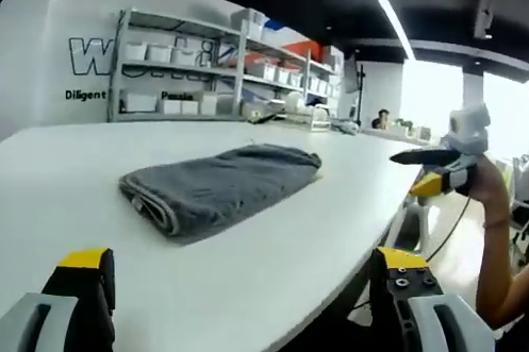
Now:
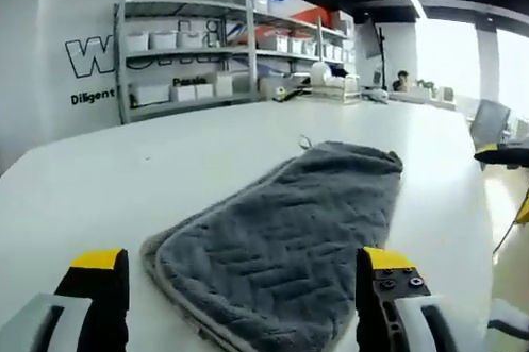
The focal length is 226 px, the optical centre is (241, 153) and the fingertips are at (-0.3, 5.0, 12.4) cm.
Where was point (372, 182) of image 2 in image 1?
[285, 166]
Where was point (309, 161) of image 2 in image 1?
[245, 150]
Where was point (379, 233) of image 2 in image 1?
[271, 188]
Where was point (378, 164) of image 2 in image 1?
[298, 158]
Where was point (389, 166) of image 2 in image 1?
[306, 160]
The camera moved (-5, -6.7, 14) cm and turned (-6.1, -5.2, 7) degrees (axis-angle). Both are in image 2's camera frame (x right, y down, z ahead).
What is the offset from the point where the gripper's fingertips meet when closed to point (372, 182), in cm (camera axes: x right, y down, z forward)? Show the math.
Same point in image 1: (285, 166)
Lens distortion: too large to triangulate
Depth ≈ 24.7 cm
Right of the camera ≈ 16.3 cm
Down from the camera ≈ 3.6 cm
Offset = (right, down, depth) − fingertips = (16.3, 3.6, 24.7) − (-0.3, 5.0, 12.4) = (16.6, -1.4, 12.3) cm
Would closing now pinch that exact spot? no
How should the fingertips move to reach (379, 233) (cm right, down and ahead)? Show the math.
Same point in image 1: (271, 188)
Lens distortion: too large to triangulate
Depth ≈ 16.9 cm
Right of the camera ≈ 12.6 cm
Down from the camera ≈ 7.3 cm
Offset = (right, down, depth) − fingertips = (12.6, 7.3, 16.9) − (-0.3, 5.0, 12.4) = (12.9, 2.3, 4.5) cm
Would closing now pinch that exact spot? no
